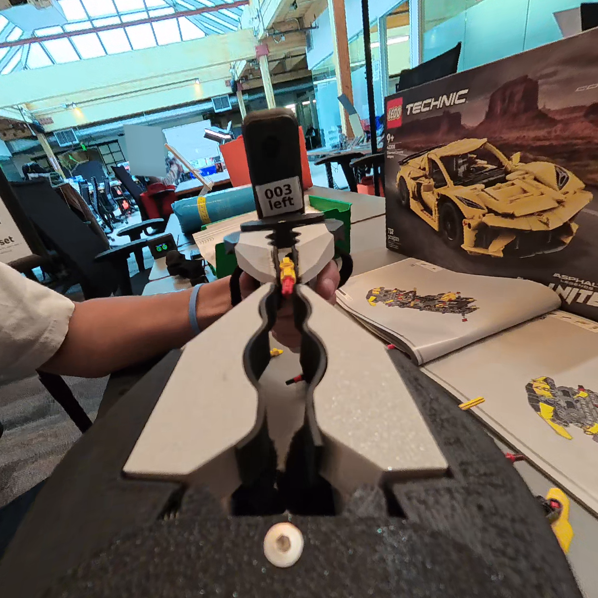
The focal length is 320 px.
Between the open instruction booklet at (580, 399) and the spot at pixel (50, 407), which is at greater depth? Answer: The spot at pixel (50, 407).
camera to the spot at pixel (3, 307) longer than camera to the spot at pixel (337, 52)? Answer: No.
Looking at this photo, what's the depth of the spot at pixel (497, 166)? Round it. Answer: ~42 centimeters.
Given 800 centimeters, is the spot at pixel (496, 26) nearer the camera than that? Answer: Yes.
